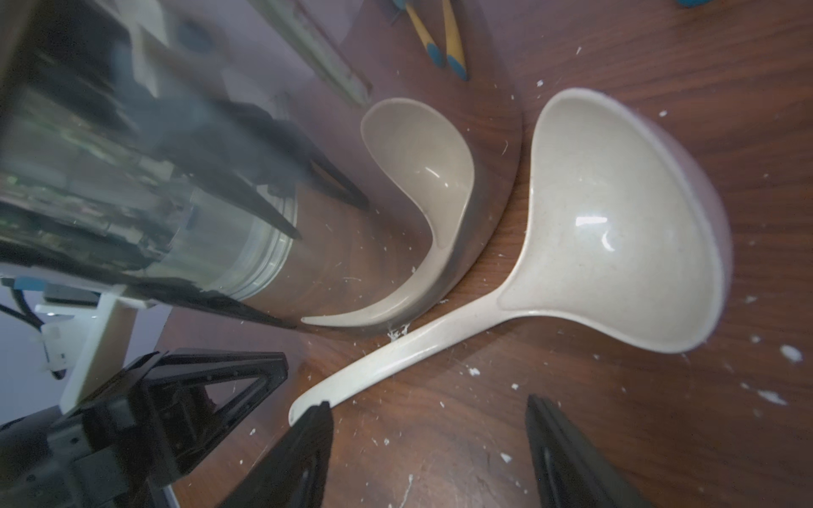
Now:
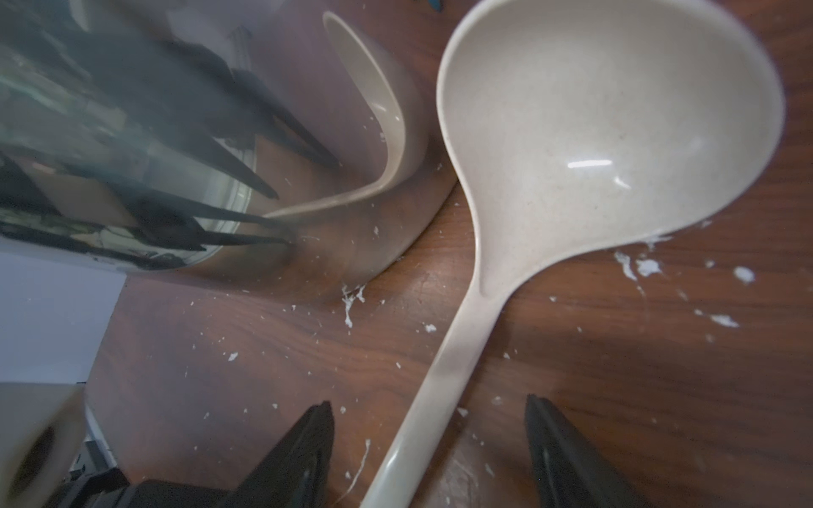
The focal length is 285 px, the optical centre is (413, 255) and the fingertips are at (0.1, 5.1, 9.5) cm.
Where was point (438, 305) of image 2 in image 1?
[482, 350]
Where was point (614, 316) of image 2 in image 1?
[659, 380]
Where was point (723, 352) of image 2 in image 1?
[771, 428]
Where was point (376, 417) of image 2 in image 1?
[418, 453]
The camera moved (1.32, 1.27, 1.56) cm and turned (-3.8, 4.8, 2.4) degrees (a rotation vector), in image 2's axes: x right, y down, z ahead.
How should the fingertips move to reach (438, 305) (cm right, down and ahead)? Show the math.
Same point in image 1: (482, 350)
Lens distortion: small
With the camera's turn undone = (482, 350) rotated by (3.8, -4.8, -2.4) degrees = (459, 326)
Shift in x = 459 - 438 = 21 px
Pixels from centre = 459 - 413 = 46 px
Depth = (focal length * move right - pixels from centre * move ahead) / shift = (285 * 1.32 - 46 * 1.56) / 21 = (376.2 - 71.76) / 21 = 304.44 / 21 = 14.5 cm
Right of the camera = (x - centre x) * depth / focal length = (438 - 413) * 14.5 / 285 = 1.3 cm
Down from the camera = (y - centre y) * depth / focal length = (305 - 255) * 14.5 / 285 = 2.5 cm
Offset = (right, down, depth) - fingertips = (1.3, 2.5, 14.5) - (0.1, 5.1, 9.5) = (1.2, -2.6, 5.0) cm
If I closed now, would that point be between the fingertips? no
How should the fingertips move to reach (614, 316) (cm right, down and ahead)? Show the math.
Same point in image 1: (659, 380)
Lens distortion: small, but non-square pixels can throw off triangulation
Estimated depth ≈ 10.4 cm
Right of the camera = (x - centre x) * depth / focal length = (614 - 413) * 10.4 / 285 = 7.3 cm
Down from the camera = (y - centre y) * depth / focal length = (316 - 255) * 10.4 / 285 = 2.2 cm
Offset = (right, down, depth) - fingertips = (7.3, 2.2, 10.4) - (0.1, 5.1, 9.5) = (7.2, -2.9, 0.9) cm
If I closed now, would that point be between the fingertips? no
